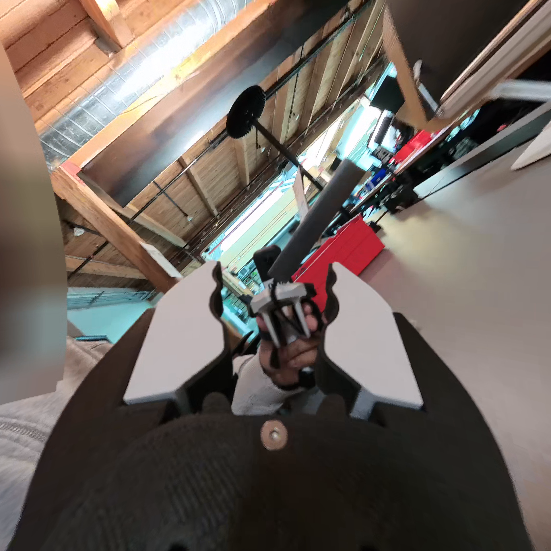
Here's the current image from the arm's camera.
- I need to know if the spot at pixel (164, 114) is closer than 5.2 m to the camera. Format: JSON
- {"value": true}
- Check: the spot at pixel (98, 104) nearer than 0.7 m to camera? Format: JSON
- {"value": false}
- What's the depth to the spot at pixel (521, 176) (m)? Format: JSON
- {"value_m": 0.32}
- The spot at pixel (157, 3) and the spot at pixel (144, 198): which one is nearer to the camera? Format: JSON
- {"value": "spot at pixel (157, 3)"}
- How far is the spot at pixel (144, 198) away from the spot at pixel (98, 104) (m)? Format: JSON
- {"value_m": 2.53}
